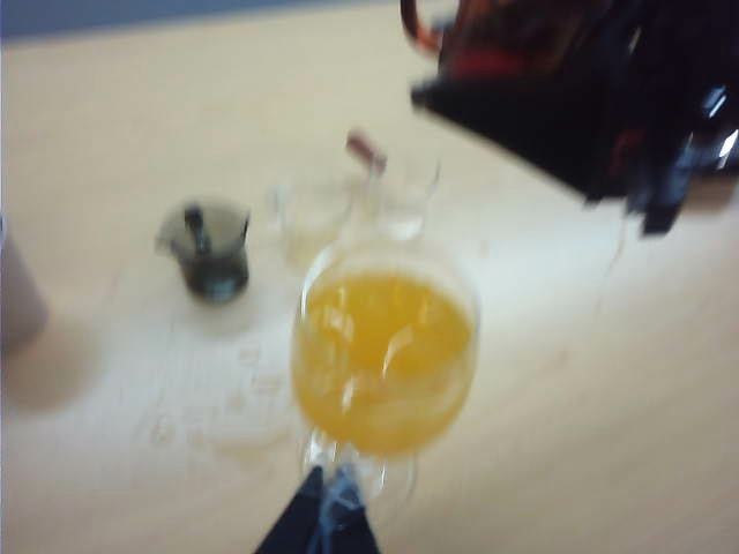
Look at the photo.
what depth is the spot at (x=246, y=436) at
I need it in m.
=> 0.35 metres
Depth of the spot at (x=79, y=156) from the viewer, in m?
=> 0.50 metres
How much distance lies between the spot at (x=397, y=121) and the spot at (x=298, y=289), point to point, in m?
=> 0.25 metres
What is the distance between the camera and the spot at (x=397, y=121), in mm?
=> 577 millimetres
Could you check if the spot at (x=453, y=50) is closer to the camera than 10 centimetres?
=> No
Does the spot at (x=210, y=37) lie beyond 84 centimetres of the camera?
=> No
